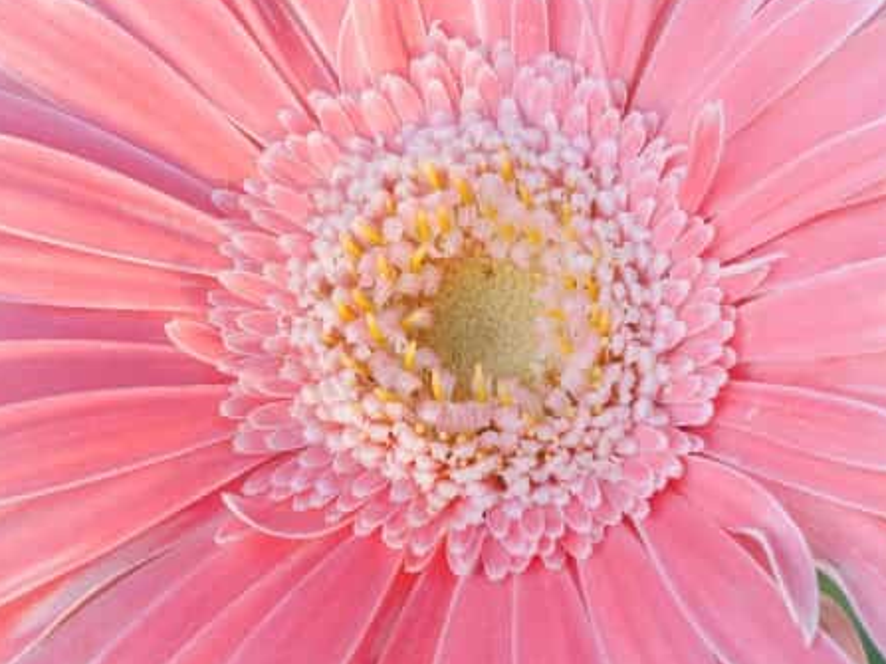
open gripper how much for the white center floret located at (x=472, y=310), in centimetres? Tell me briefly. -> Approximately 3.5 centimeters.
